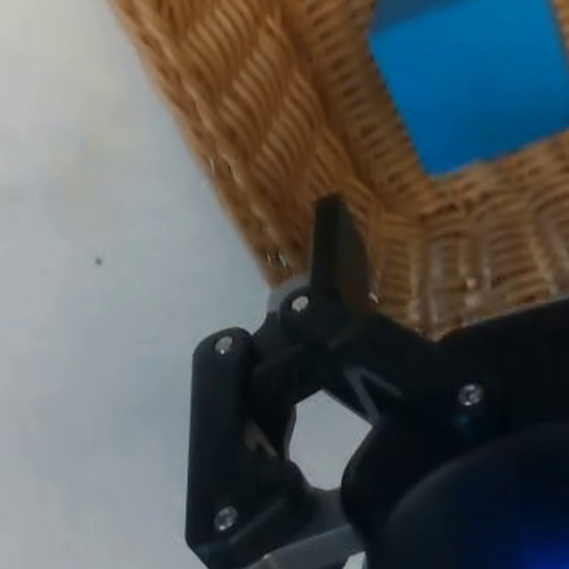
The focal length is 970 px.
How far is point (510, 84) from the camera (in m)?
0.276
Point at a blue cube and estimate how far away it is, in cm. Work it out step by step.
Position in the image: (475, 52)
Endpoints: (384, 85), (558, 24)
Span in the image = √((558 - 384)² + (85 - 24)²) = 184 px
Actual span ≈ 5.1 cm
Depth = focal length · actual span / span in the image = 970 · 5.1 / 184 = 26.9 cm
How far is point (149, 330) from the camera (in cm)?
42.7
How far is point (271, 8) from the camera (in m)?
0.324
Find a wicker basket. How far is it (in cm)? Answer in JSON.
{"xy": [249, 164], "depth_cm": 30.9}
